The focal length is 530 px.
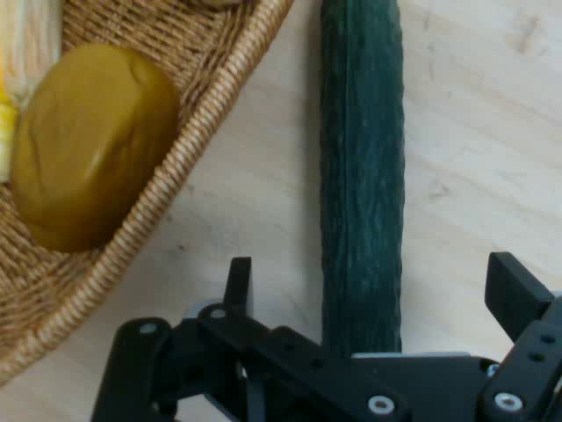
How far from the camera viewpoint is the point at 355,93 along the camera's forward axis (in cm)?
24.2

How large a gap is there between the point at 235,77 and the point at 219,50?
0.08m

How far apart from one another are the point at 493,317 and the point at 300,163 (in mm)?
117

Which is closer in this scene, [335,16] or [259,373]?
[259,373]

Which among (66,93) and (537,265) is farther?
(537,265)

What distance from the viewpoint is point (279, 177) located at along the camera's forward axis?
268 mm

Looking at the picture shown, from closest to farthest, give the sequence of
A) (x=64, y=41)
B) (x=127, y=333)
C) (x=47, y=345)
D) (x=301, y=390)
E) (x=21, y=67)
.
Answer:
1. (x=301, y=390)
2. (x=127, y=333)
3. (x=47, y=345)
4. (x=21, y=67)
5. (x=64, y=41)

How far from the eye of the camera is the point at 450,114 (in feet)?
0.89

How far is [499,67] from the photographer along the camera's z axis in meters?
0.28

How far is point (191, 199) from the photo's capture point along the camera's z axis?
0.27 metres

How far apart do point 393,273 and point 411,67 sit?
0.11 m

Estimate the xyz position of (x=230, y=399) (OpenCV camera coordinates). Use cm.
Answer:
(-1.3, 4.9, 13.7)

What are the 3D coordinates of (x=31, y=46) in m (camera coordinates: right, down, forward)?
(-0.109, -0.071, 0.233)

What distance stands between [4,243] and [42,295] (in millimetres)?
34

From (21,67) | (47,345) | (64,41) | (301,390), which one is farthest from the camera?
(64,41)

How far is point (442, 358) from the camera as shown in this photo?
11.7cm

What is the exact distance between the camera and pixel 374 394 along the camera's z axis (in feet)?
0.31

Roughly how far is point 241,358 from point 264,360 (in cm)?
1.1

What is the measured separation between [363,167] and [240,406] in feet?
0.42

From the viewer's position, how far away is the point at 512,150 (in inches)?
10.52

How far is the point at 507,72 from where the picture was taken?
27.5cm

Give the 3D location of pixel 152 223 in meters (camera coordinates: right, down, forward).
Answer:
(-0.048, 0.005, 0.197)

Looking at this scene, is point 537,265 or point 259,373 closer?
point 259,373
